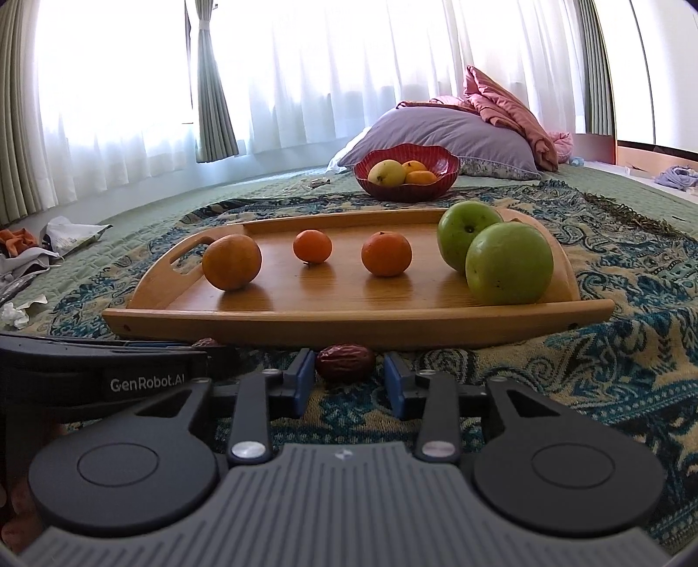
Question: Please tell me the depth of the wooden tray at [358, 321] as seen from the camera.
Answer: Close to 6.9 in.

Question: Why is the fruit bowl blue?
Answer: It isn't blue; it's red.

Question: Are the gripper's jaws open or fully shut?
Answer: The gripper's jaws are open.

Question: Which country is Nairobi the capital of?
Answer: Kenya

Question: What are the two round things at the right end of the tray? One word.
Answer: Apples

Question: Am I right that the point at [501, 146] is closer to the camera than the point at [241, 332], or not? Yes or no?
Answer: no

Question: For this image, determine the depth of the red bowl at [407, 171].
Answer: The red bowl at [407, 171] sits about 24.8 in away.

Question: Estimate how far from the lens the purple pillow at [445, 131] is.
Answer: Its depth is about 36.6 in.

